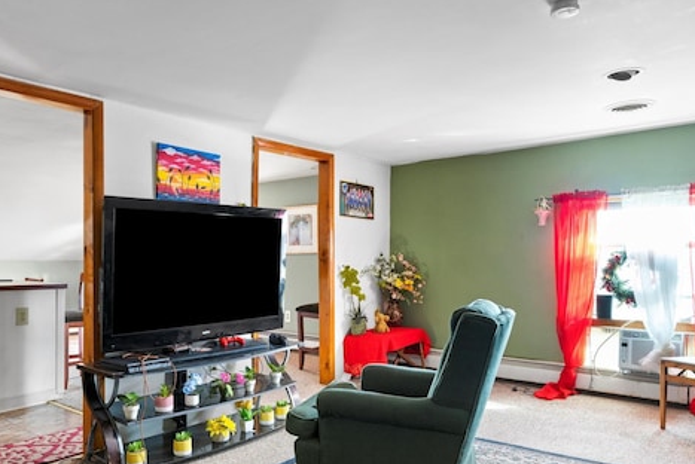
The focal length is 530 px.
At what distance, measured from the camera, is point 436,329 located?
19.3ft

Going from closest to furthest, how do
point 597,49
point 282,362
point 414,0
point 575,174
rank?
point 414,0 < point 597,49 < point 282,362 < point 575,174

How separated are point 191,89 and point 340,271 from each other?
2601 millimetres

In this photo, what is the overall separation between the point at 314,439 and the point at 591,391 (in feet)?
11.3

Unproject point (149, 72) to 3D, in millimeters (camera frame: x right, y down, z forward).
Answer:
(-1138, -914, 3050)

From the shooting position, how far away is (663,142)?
15.5 ft

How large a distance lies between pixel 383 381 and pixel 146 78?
2.26 metres

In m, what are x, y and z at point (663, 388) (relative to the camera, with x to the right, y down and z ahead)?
(2.27, 1.14, 3.91)

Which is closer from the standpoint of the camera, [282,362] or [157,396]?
[157,396]

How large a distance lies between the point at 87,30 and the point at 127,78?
624mm

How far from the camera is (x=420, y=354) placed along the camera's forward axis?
5.89 m

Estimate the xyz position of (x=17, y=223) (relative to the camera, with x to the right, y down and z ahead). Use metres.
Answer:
(-4.17, -0.10, 6.51)

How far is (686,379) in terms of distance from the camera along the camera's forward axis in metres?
3.85

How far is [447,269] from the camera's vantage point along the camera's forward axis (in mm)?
5816

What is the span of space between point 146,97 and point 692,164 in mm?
4317

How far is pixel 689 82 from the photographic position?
11.6ft

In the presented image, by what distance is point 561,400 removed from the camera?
15.4 ft

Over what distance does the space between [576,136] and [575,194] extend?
522 millimetres

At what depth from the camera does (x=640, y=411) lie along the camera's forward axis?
14.4ft

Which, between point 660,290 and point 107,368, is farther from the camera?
point 660,290

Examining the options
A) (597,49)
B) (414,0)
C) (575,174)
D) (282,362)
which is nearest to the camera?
(414,0)

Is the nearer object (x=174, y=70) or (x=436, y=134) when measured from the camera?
(x=174, y=70)

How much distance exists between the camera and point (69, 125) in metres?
4.05
